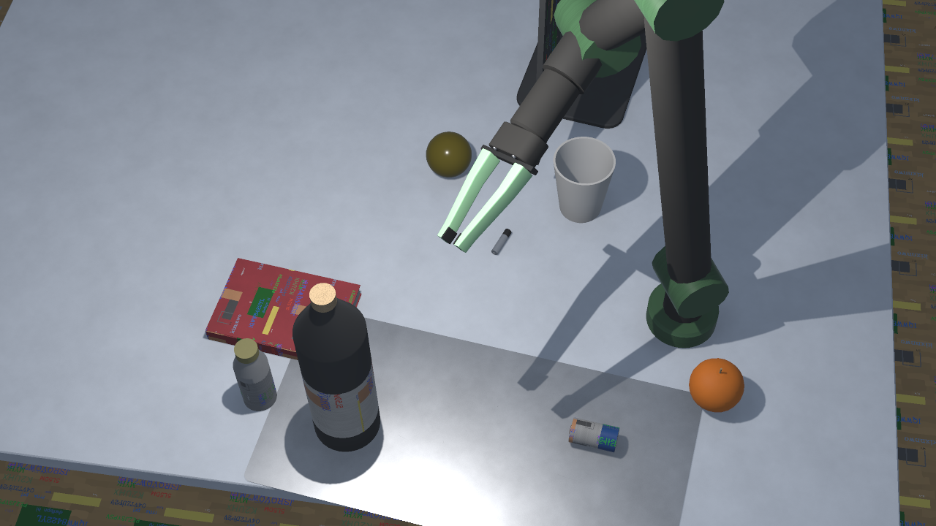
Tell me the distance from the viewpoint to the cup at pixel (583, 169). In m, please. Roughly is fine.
about 1.9 meters
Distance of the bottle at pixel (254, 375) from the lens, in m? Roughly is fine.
about 1.7 meters
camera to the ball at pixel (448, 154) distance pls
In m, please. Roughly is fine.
about 1.9 meters
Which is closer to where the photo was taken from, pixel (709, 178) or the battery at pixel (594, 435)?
the battery at pixel (594, 435)
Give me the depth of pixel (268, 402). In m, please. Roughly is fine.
about 1.8 meters
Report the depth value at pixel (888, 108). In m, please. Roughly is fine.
about 2.9 meters
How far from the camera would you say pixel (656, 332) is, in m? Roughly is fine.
about 1.8 meters
